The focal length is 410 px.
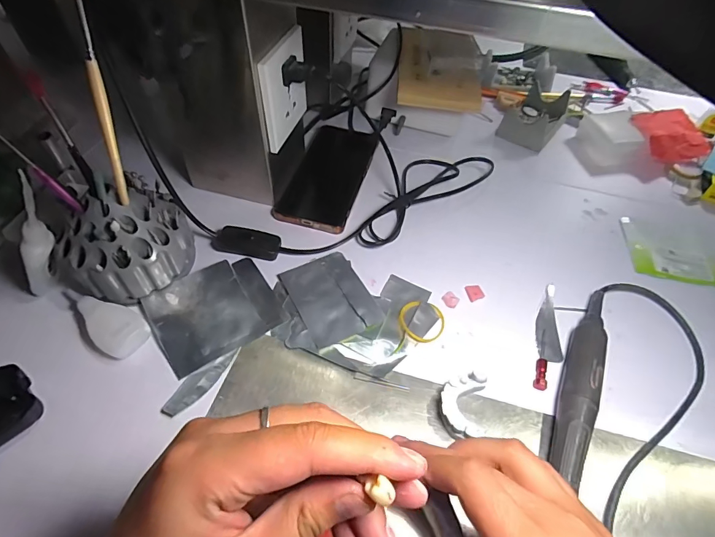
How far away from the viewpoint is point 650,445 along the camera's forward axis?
30.4 centimetres

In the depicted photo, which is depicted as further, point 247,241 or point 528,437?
point 247,241

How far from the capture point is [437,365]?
0.340m

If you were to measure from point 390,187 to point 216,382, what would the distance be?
0.287 metres

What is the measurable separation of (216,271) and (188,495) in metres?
0.257

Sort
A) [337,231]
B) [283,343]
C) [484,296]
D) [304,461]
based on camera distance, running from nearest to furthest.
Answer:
[304,461] → [283,343] → [484,296] → [337,231]

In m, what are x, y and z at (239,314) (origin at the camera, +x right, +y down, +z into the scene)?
(-0.103, 0.040, 0.357)

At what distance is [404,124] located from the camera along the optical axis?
532 mm

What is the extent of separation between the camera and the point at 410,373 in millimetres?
335

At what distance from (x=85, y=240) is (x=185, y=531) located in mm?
264

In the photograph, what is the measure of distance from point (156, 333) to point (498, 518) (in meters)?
0.286

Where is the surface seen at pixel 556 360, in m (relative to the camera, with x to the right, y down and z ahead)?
(0.171, 0.078, 0.347)

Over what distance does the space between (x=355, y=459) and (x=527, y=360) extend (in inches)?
9.20

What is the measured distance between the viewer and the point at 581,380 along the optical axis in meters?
0.310

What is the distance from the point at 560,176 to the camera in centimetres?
47.1

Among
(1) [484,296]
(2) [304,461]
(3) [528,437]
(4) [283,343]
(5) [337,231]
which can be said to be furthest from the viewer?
(5) [337,231]

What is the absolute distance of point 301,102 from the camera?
0.426 metres

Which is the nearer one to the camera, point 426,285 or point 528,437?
point 528,437

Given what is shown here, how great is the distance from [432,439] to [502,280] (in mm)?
178

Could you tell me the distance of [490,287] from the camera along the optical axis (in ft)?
1.300

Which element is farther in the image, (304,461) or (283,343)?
(283,343)

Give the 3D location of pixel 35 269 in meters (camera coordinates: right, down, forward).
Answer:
(-0.269, 0.001, 0.340)

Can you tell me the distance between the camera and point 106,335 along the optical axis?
12.68 inches
